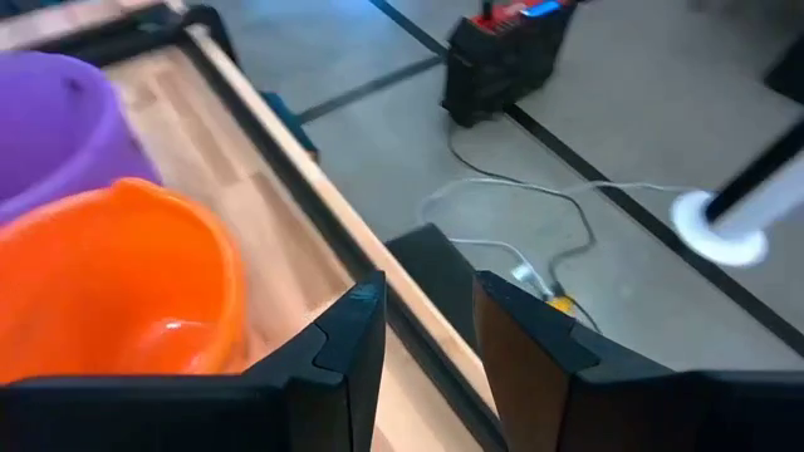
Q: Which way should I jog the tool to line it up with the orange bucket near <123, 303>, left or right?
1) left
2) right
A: 1
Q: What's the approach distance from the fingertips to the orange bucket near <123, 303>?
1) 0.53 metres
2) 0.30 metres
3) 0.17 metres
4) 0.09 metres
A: 3
